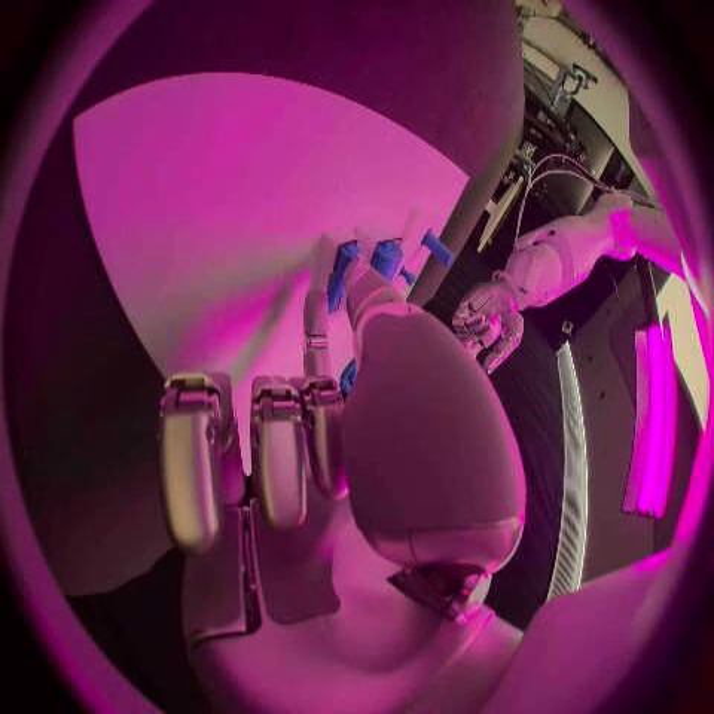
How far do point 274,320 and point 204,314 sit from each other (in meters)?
0.05

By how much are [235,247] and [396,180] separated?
0.425ft

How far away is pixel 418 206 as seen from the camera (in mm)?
190

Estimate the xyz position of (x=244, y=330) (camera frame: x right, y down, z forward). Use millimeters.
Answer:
(-69, -13, 118)

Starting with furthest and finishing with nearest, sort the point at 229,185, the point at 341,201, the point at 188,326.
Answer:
1. the point at 341,201
2. the point at 188,326
3. the point at 229,185

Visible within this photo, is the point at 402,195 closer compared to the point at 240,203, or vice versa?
the point at 240,203

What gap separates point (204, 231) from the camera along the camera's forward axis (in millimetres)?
64

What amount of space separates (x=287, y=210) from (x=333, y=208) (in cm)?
3.4

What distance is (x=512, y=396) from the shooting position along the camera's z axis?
1.27 m

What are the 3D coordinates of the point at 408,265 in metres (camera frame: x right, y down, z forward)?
(0.078, -0.102, 0.264)

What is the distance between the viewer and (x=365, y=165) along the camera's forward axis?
10.7 centimetres

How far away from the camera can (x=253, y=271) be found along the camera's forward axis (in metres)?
0.10

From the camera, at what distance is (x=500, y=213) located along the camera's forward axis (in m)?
1.15

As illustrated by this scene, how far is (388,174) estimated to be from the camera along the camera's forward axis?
0.13 m

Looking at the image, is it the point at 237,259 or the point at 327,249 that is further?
the point at 327,249

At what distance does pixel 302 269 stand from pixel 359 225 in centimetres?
5.3

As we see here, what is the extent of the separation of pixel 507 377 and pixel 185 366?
1.85 meters

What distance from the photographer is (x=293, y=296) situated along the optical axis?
0.450 feet

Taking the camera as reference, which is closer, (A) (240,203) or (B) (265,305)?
(A) (240,203)

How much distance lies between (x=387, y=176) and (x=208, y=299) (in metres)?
0.14

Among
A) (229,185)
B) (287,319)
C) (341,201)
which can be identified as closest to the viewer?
(229,185)

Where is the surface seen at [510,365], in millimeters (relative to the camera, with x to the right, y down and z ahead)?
(1373, 60, 1428)

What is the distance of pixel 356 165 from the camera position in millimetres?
103
